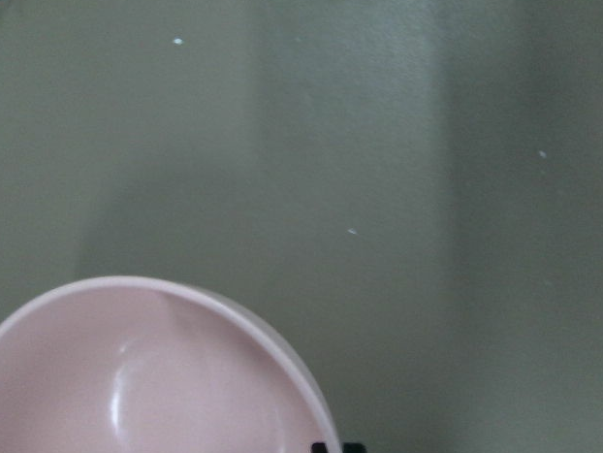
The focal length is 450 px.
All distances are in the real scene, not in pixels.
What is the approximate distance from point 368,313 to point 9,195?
0.200 m

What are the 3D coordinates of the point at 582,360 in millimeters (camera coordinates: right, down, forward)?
(122, 58, 195)

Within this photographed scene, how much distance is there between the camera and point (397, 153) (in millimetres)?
208

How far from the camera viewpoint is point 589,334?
19.4cm

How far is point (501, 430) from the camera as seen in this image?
20.0 cm

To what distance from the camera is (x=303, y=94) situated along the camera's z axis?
21.5cm

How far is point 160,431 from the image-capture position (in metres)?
0.200

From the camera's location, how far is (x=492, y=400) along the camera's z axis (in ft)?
0.658

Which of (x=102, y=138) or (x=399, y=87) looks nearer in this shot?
(x=399, y=87)

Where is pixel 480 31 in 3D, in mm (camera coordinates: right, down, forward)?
(81, -88, 202)

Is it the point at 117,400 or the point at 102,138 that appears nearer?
the point at 117,400

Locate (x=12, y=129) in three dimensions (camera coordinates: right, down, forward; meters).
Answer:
(-0.156, -0.052, 0.241)

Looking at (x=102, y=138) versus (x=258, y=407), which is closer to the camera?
(x=258, y=407)

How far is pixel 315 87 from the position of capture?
0.703 ft

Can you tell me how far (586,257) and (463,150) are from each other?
70 millimetres

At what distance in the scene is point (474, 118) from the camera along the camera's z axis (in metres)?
0.203

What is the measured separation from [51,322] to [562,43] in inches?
9.72

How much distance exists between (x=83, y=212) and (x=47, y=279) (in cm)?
4.1

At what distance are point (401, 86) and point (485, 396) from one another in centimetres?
14.5

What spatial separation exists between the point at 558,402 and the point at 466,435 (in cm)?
4.2

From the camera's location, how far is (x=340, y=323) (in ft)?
0.695
